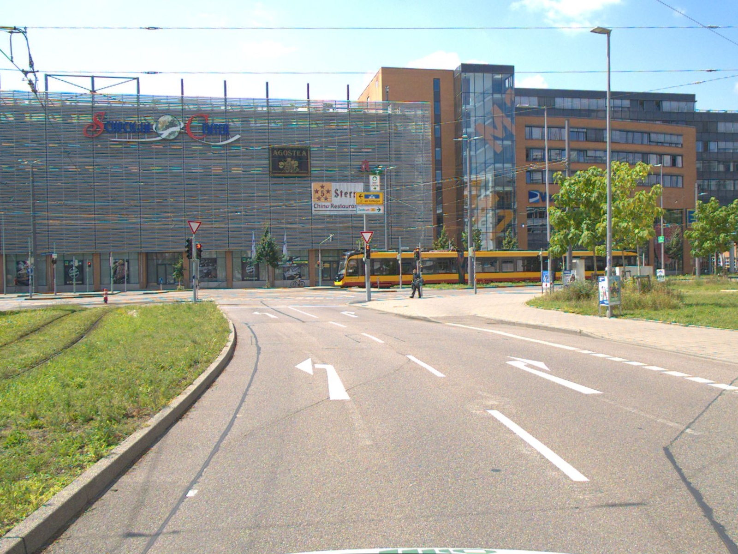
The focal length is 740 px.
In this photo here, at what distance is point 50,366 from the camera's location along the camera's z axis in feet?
39.2

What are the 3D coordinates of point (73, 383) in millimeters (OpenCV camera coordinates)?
(-3960, 1359, 10159)

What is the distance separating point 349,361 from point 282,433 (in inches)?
246

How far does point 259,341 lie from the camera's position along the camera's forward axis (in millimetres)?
18277

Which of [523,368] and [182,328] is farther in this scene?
[182,328]

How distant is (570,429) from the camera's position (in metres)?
7.41

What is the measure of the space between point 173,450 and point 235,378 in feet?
15.4

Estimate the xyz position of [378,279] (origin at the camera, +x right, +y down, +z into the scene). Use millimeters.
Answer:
(930, 195, 70981)

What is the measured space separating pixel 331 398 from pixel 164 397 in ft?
6.64

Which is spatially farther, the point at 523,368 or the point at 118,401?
the point at 523,368

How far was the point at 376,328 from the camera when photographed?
22.8 metres

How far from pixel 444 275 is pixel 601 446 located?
222ft

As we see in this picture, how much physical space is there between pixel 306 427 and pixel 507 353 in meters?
8.04

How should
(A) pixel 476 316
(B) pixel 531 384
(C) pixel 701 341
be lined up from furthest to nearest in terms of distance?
(A) pixel 476 316
(C) pixel 701 341
(B) pixel 531 384

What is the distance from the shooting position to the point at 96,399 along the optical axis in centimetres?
822

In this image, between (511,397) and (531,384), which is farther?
(531,384)

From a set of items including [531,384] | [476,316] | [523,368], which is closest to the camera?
[531,384]

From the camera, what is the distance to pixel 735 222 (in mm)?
52775

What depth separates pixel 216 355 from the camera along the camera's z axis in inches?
526

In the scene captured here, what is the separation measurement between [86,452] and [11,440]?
116 cm

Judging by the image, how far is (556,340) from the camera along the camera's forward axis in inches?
715

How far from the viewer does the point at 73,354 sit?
14165 mm

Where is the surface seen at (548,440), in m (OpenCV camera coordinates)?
(1.70, 1.47, 6.98)
